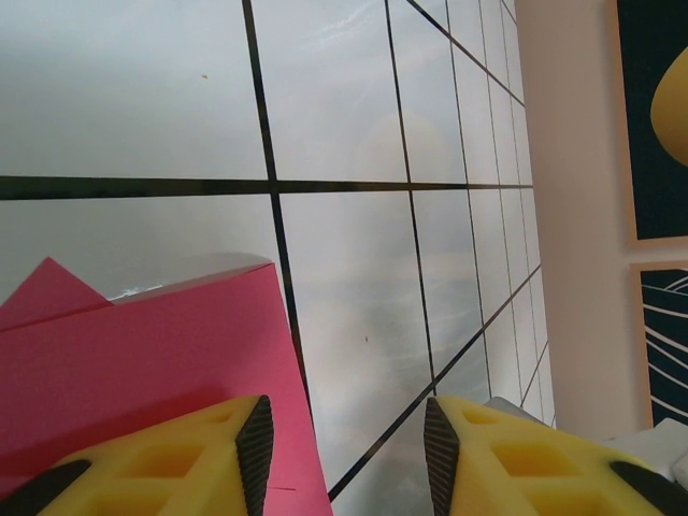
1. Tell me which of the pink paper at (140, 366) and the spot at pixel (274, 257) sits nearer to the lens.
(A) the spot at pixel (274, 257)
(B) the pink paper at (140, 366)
B
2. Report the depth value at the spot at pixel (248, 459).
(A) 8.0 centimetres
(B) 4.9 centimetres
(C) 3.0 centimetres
A
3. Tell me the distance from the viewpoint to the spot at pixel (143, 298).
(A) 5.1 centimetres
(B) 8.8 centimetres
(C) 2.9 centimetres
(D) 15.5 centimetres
B
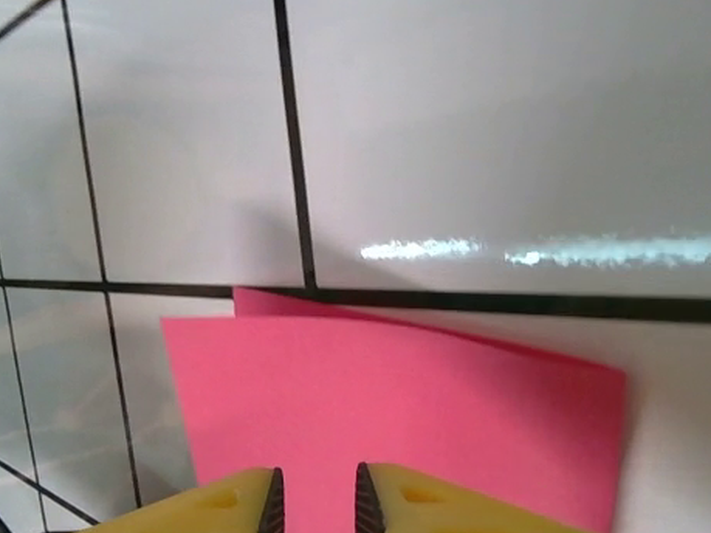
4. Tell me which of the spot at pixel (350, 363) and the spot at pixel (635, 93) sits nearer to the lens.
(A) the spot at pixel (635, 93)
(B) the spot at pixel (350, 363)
A
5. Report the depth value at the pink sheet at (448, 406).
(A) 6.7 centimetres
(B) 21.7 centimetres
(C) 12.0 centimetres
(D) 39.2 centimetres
C
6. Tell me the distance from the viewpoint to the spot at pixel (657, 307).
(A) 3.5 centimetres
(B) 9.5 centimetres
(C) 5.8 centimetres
B
